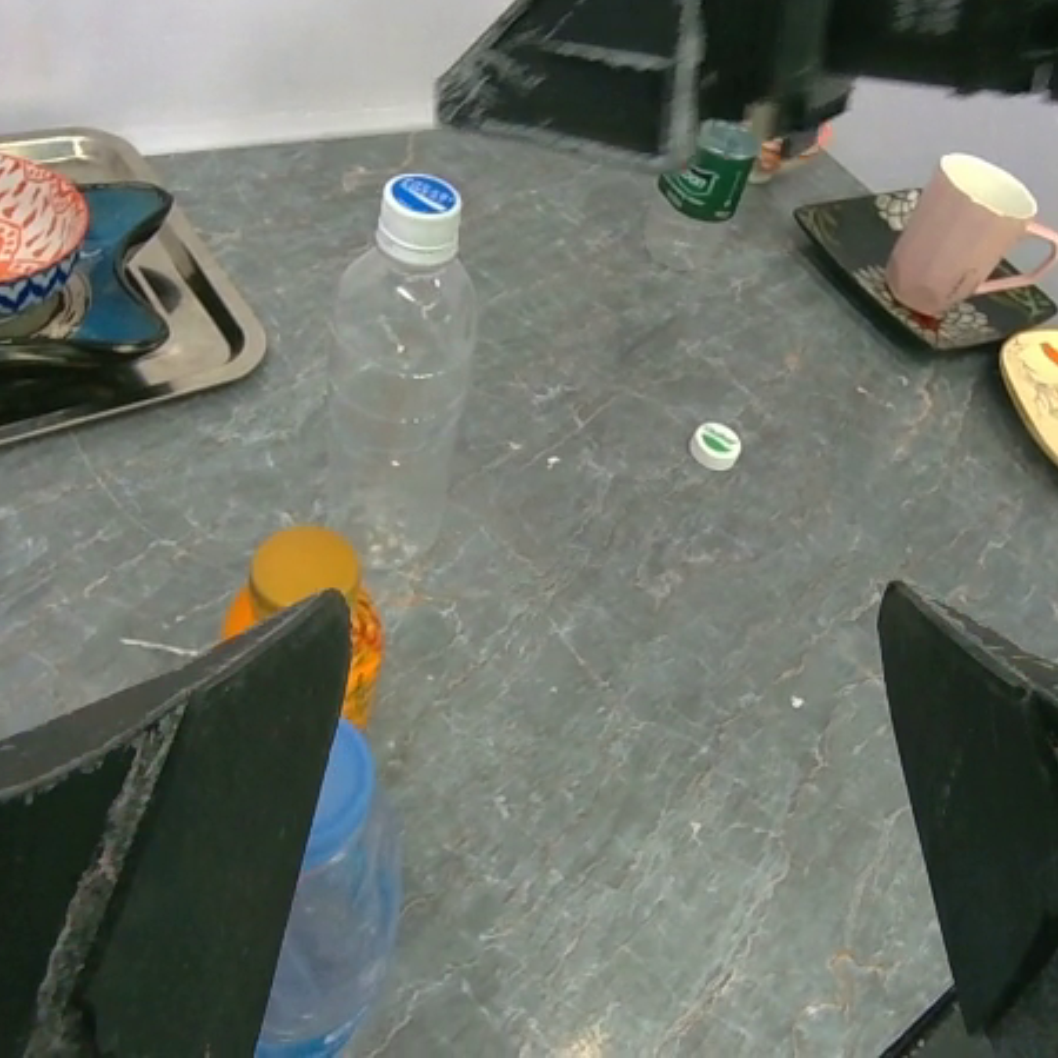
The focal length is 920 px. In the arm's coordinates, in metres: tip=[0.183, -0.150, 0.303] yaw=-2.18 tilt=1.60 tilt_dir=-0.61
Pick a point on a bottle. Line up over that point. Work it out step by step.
Bottle: at (405, 318)
Where the gripper would land: (420, 1017)
Error right in the image ≈ -0.053 m
Error up in the image ≈ 0.212 m
Image right, in the arm's axes = (cos(yaw), sin(yaw)) = (cos(-2.18), sin(-2.18)) = (-0.572, -0.820)
Image up, in the arm's axes = (-sin(yaw), cos(yaw)) = (0.820, -0.572)
Move = error right * image right + error up * image up = -0.053 * (-0.572, -0.820) + 0.212 * (0.820, -0.572) = (0.204, -0.078) m
New position = tip + move = (0.183, -0.150) + (0.204, -0.078) = (0.387, -0.228) m
Length of the move = sqrt(0.204^2 + (-0.078)^2) = 0.218 m
Lined up before the move (within 0.02 m)? 0.218 >= 0.02, so no
